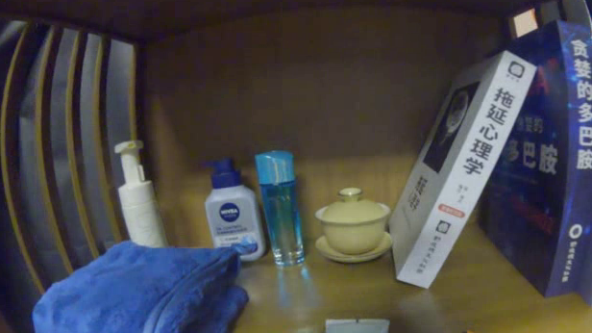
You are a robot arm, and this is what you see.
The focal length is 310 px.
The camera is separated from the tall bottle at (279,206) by thirty-three centimetres.
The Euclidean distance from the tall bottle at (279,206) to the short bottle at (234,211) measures six centimetres.
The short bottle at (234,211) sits thirty-six centimetres from the camera.
